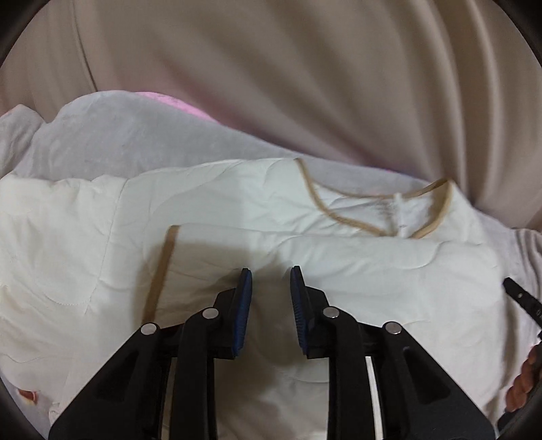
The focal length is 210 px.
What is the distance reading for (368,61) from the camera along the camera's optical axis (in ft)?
0.420

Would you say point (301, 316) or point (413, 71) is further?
point (413, 71)

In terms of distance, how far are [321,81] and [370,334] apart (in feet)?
0.656

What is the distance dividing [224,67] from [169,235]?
0.552 ft

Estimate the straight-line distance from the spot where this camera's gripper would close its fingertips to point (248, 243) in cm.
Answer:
2.5

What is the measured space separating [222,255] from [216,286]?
0.068ft

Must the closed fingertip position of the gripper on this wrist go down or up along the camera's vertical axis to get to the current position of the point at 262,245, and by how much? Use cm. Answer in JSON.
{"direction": "up", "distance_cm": 2.0}

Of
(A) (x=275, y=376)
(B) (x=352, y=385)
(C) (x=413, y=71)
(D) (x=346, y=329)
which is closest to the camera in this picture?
(B) (x=352, y=385)

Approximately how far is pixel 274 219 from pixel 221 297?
0.071 meters

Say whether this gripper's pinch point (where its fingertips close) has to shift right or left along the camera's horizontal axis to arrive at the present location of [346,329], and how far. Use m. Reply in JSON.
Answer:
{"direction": "right", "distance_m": 0.028}

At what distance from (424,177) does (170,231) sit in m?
0.296

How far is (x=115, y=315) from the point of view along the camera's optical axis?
10.2cm

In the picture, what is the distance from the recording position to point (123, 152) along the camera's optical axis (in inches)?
5.51

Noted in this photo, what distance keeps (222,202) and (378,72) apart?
0.180 m

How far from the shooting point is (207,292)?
0.117 meters

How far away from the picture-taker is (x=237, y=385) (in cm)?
9.1

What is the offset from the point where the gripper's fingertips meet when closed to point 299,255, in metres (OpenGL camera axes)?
(0.018, 0.013, -0.001)

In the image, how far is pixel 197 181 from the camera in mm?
156

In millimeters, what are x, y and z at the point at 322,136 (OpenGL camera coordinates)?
(58, 95, -214)

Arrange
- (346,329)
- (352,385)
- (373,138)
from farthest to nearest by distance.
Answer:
1. (373,138)
2. (346,329)
3. (352,385)

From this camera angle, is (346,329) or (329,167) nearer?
(346,329)

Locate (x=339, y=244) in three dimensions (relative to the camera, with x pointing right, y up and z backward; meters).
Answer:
(0.047, -0.015, -0.137)

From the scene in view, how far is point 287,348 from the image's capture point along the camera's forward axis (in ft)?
0.337

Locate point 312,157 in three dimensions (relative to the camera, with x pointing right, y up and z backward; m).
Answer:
(0.043, 0.067, -0.207)

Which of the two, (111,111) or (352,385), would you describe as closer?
(352,385)

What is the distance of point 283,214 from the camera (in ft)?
0.493

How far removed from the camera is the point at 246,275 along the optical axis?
11.1 cm
